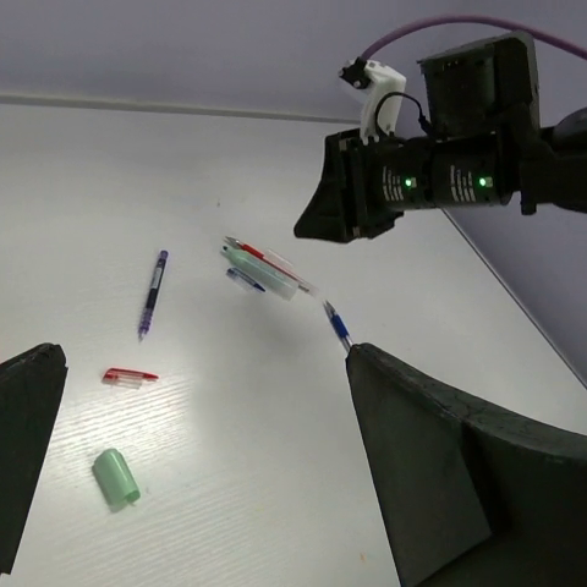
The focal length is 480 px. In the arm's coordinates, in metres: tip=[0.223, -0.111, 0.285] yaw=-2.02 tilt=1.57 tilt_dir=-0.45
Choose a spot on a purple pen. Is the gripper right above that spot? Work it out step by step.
Purple pen: pixel (148, 312)
Spot straight below the gripper: (85, 544)
Error right in the image ≈ 0.024 m
Error up in the image ≈ 0.216 m
Image right, in the arm's axes = (cos(yaw), sin(yaw)) = (cos(-2.02), sin(-2.02)) = (-0.434, -0.901)
Image up, in the arm's axes = (-sin(yaw), cos(yaw)) = (0.901, -0.434)
Move = error right × image right + error up × image up = 0.024 × (-0.434, -0.901) + 0.216 × (0.901, -0.434) = (0.184, -0.115) m
New position = tip + move = (0.223, -0.111) + (0.184, -0.115) = (0.407, -0.226) m
Length of the move = √(0.184² + (-0.115)²) = 0.217 m
Lined up (within 0.02 m)? 0.217 ≥ 0.02, so no
